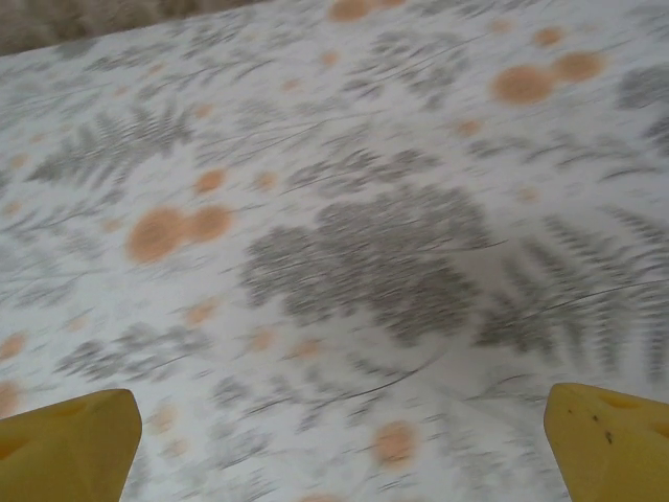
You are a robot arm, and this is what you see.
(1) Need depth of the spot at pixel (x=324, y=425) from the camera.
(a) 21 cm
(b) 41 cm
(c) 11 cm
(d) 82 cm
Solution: (a)
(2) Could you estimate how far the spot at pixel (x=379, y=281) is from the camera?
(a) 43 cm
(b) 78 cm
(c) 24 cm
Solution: (c)
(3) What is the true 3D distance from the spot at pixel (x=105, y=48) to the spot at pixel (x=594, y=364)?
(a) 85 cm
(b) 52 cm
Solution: (b)
